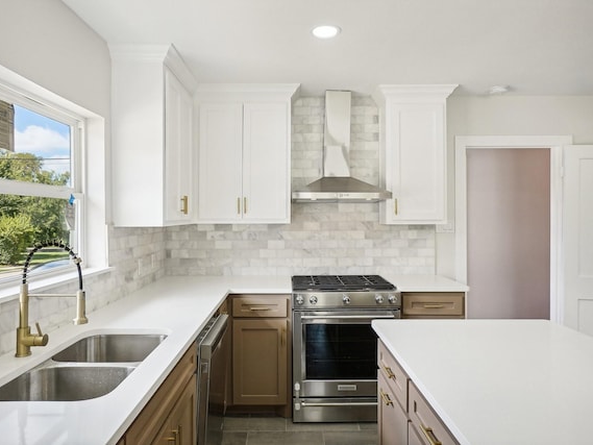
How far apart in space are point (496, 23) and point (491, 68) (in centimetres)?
70

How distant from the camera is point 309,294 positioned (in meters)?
2.84

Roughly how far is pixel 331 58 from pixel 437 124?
1.09 metres

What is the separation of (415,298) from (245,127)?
1824 millimetres

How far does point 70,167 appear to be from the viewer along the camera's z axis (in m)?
2.23

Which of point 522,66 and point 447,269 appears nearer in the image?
point 522,66

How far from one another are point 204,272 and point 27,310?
2.00m

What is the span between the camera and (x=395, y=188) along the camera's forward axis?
10.6ft

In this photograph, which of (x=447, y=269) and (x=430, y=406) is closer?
(x=430, y=406)

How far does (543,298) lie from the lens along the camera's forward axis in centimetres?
465

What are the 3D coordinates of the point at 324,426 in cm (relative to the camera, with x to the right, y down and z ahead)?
(20, 142, 284)

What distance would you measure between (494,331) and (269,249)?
208 cm

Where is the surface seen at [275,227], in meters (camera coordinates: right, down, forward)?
(-0.18, 0.05, 3.50)

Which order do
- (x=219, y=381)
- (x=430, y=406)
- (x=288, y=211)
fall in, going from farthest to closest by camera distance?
(x=288, y=211)
(x=219, y=381)
(x=430, y=406)

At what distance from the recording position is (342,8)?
6.62 feet

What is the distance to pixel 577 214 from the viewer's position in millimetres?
3414

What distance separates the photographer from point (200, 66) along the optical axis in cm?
278

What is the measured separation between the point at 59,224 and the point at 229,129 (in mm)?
1498

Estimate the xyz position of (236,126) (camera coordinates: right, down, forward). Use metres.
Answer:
(-0.48, -0.76, 3.20)

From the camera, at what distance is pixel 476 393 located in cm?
113

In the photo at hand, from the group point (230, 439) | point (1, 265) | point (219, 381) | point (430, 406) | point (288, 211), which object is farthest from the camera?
point (288, 211)

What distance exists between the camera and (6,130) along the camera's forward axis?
1.71 meters
